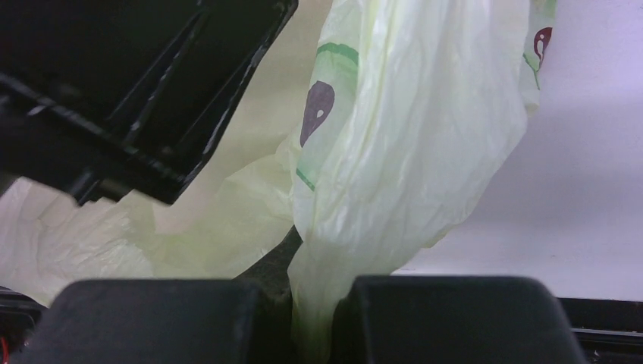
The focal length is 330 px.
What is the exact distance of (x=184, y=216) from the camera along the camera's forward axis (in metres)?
0.254

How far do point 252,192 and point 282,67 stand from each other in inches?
3.25

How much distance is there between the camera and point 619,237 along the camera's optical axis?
168mm

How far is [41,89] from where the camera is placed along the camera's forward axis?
0.076m

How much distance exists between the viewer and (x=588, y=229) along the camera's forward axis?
17.2 centimetres

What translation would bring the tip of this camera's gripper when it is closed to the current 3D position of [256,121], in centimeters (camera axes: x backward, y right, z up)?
(-7.5, -3.9, 5.9)

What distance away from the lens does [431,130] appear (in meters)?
0.081

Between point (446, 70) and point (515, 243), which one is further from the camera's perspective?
point (515, 243)

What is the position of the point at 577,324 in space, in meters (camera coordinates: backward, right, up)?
(-0.189, 0.150, -0.083)

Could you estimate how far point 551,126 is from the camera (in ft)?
0.549

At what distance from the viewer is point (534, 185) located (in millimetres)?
176

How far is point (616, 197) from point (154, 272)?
29.7cm

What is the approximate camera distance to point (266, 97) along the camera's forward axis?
8.59 inches

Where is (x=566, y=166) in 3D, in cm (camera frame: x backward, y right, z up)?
(-16.9, 12.9, 0.8)

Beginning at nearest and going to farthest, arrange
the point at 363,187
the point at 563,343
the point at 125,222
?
the point at 563,343
the point at 363,187
the point at 125,222

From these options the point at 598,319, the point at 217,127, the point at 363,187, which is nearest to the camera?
the point at 363,187

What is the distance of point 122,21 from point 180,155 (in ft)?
0.129

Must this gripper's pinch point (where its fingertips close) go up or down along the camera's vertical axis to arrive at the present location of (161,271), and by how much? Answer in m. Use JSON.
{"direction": "down", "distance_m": 0.050}

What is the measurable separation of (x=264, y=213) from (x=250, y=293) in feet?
0.573

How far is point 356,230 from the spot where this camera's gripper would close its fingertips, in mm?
72

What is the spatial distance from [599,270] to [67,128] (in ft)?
0.788

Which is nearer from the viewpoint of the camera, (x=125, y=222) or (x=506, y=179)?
(x=506, y=179)

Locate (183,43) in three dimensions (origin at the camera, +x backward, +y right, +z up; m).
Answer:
(-0.097, -0.040, 0.041)

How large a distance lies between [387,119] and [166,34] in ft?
0.224

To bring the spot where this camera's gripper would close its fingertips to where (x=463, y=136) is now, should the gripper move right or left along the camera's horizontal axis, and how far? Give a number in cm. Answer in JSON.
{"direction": "right", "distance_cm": 4.0}

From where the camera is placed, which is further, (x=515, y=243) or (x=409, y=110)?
(x=515, y=243)

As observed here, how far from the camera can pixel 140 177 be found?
0.095 m
